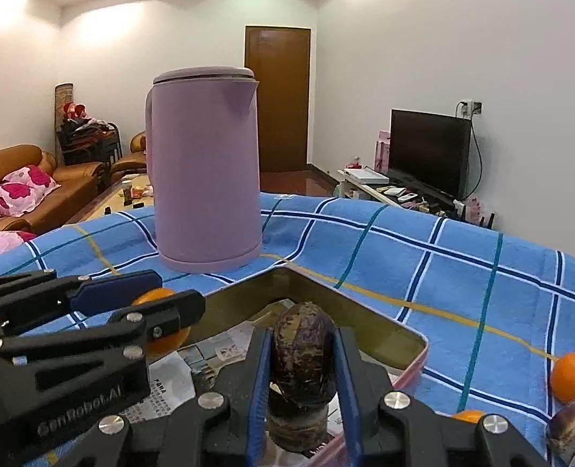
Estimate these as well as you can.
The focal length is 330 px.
Input: I need the actual distance from pixel (456,99) to pixel (243,344), not the on-screen one. Give it in cm. Just the number.
Output: 195.6
Input: What's the distance from my viewpoint to pixel (336,450) (cm)? Just the number.
Output: 12.8
Input: Compute the depth of pixel (456,99) in camera coordinates. Give it in cm. Just the number.
Output: 165.6
Input: Of the two, pixel (173,325) and pixel (506,323), which one is farther back?
Output: pixel (506,323)
Input: Pixel (243,344) and pixel (527,116): which is further from the camera?
Output: pixel (527,116)
Input: So how far away from us is pixel (303,458) in this picture (cm)? Just the number.
Output: 15.8
Input: what is distance between pixel (527,116) and pixel (173,325)
Give it in cm. Just the number.
Output: 166.8
